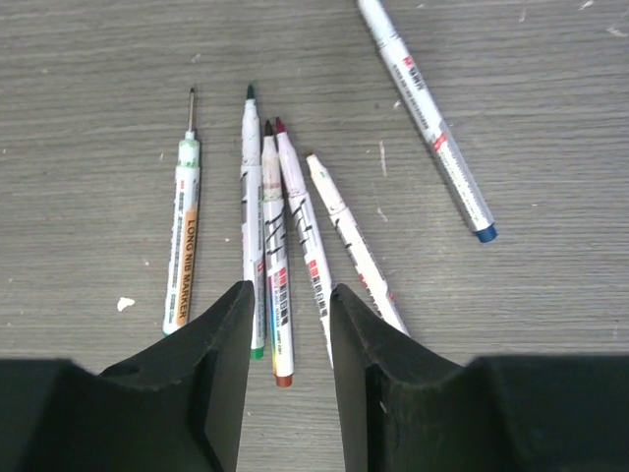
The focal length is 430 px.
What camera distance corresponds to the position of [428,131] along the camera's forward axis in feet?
0.618

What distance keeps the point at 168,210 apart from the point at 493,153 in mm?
157

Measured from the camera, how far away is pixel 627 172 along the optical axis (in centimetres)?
19.9

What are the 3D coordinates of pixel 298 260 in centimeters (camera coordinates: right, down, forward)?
(-0.8, 1.2, 21.4)

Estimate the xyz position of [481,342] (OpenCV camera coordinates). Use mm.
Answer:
(86, 55, 222)

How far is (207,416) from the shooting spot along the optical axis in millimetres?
74

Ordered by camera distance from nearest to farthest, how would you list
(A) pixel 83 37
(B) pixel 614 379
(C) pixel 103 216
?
1. (B) pixel 614 379
2. (A) pixel 83 37
3. (C) pixel 103 216

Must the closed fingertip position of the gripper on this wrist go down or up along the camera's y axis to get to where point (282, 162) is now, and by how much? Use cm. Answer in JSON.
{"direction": "up", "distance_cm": 5.3}

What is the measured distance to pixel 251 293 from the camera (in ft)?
0.451

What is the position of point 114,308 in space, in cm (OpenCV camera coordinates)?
(-10.7, 3.9, 22.3)

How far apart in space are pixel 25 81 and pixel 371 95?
0.162 m

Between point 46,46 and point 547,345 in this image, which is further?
point 547,345

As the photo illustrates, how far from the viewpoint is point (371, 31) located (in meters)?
0.185

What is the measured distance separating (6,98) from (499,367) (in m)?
0.241

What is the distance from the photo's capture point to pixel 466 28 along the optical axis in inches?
7.29

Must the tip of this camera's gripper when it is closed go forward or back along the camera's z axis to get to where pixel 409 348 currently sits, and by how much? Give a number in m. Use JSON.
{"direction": "back", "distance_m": 0.061}

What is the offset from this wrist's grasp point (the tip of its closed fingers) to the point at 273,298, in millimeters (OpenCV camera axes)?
(-11, 11, 61)

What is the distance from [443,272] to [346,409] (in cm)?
12.8

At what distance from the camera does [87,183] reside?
0.674 feet

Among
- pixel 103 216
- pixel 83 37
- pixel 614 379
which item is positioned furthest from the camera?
pixel 103 216

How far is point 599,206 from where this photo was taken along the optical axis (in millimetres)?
204

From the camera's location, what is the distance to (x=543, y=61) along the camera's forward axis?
18.8 centimetres

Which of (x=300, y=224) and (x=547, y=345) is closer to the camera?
(x=300, y=224)

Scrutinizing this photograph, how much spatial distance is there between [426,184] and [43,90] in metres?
0.186

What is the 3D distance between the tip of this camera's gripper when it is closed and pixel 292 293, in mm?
70

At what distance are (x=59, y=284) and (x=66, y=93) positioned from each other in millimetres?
98

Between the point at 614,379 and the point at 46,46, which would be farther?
the point at 46,46
